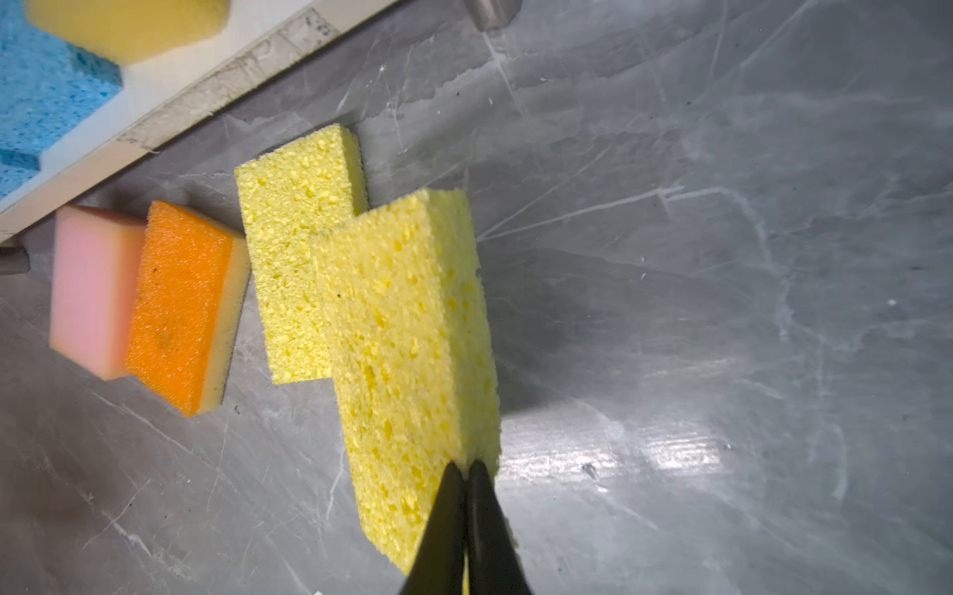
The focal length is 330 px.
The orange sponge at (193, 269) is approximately 7 cm in width.
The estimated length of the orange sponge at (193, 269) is 12 cm.
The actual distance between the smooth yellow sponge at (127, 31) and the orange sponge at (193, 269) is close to 12 cm.
